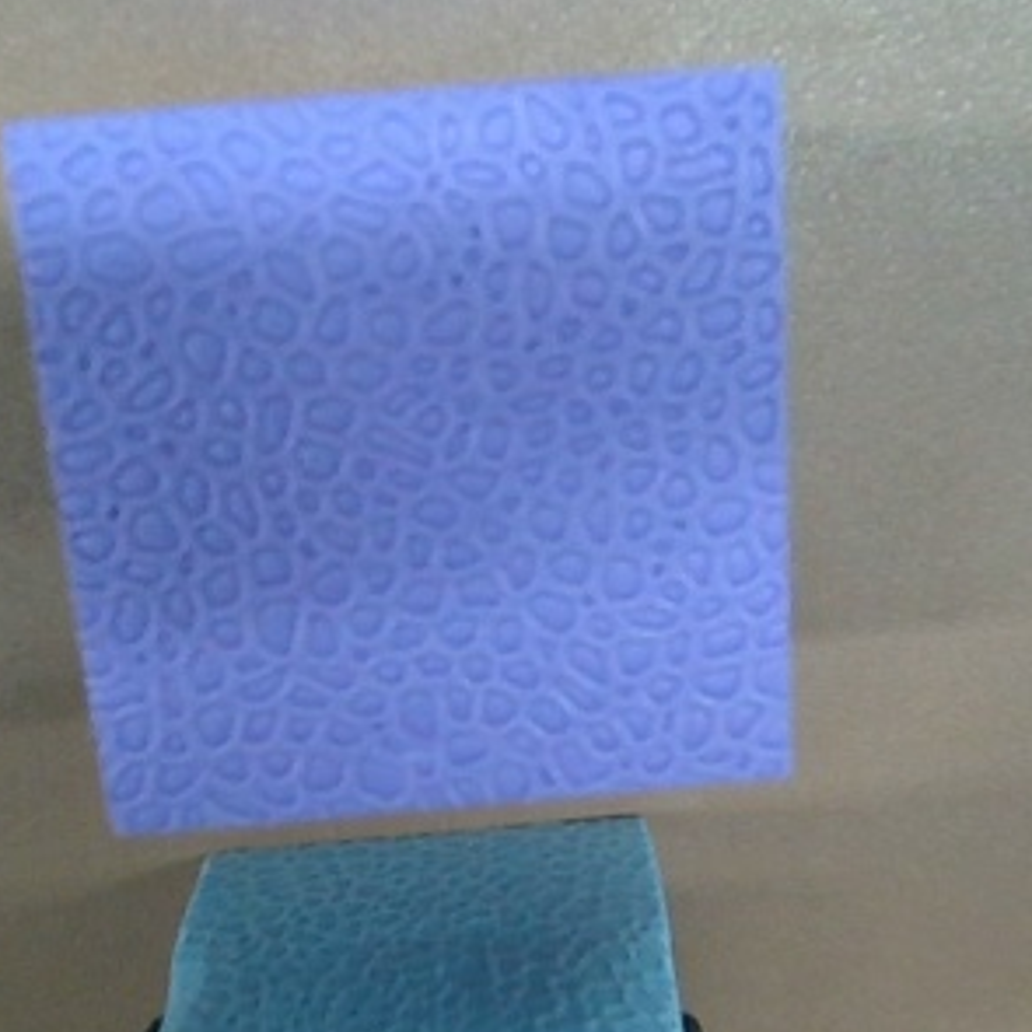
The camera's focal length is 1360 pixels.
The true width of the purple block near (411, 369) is 5.7 centimeters.
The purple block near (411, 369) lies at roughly 10.4 centimeters from the camera.
